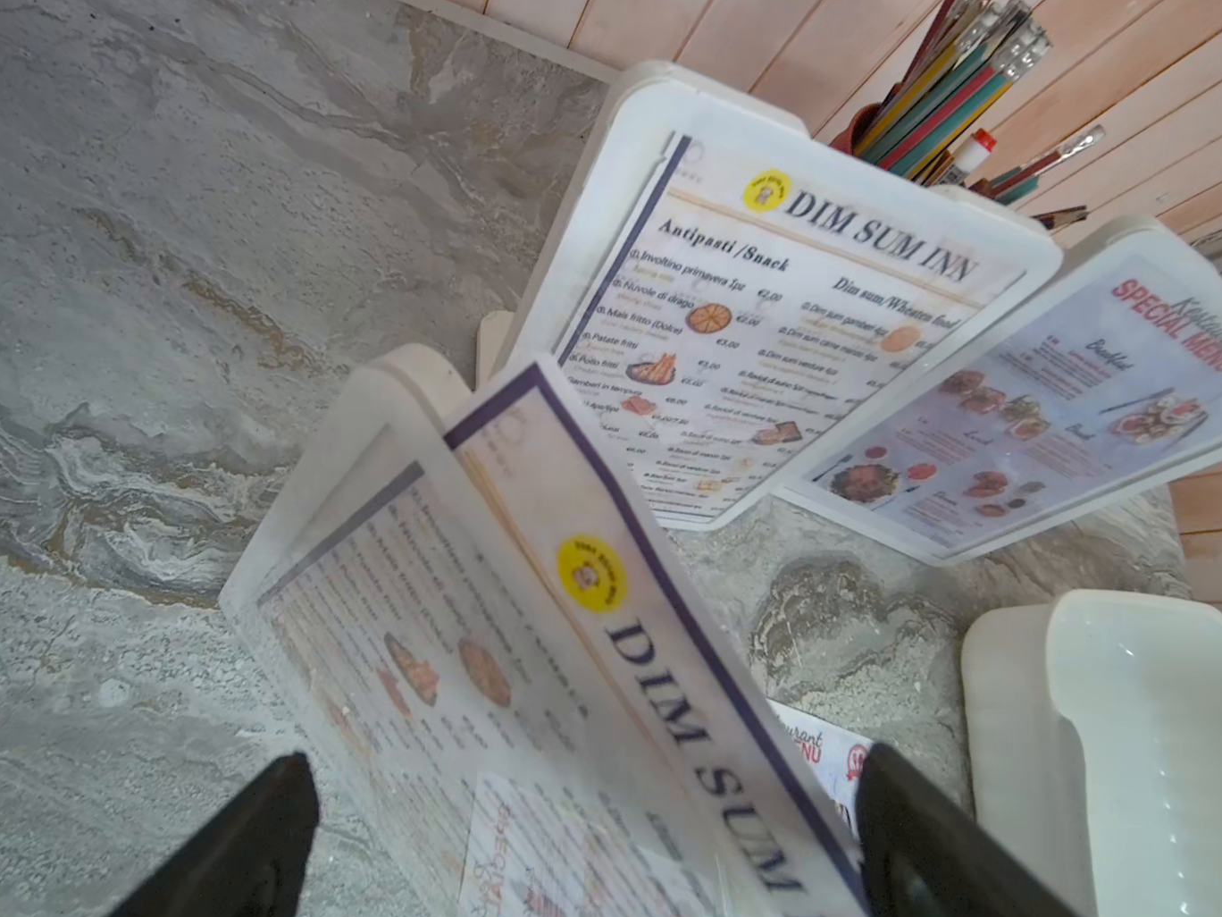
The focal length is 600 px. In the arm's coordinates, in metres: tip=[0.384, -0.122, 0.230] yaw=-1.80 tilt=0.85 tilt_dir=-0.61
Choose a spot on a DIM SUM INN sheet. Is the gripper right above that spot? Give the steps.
DIM SUM INN sheet: at (669, 672)
Going straight down, the gripper lands at: (535, 748)
Offset right in the picture ≈ 0.010 m
Offset up in the picture ≈ 0.014 m
Picture right, in the arm's axes = (cos(yaw), sin(yaw)) = (cos(-1.80), sin(-1.80)) = (-0.227, -0.974)
Picture up, in the arm's axes = (-sin(yaw), cos(yaw)) = (0.974, -0.227)
Move = offset right × picture right + offset up × picture up = 0.010 × (-0.227, -0.974) + 0.014 × (0.974, -0.227) = (0.011, -0.013) m
Goal = tip + move = (0.384, -0.122) + (0.011, -0.013) = (0.395, -0.135) m
Length of the move = √(0.011² + (-0.013)²) = 0.017 m
Lined up (within 0.02 m)? 0.017 < 0.02, so yes
